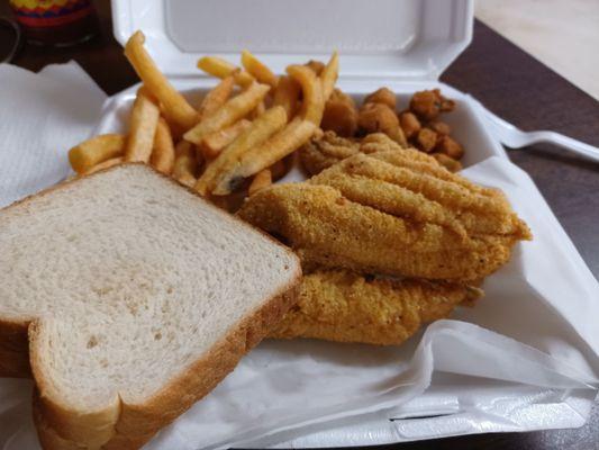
Find the depth of the french fry near <264, 154>. Use centimeters. Roughly is fine.
42 cm.

Distance from pixel <577, 110> to the french fry near <264, 154>? Use centimeters. Roughly is fine.
25 cm.

From the camera's point of view, which is nearer: the pile of french fries or the fried catfish fillet near <390, 219>?
The fried catfish fillet.

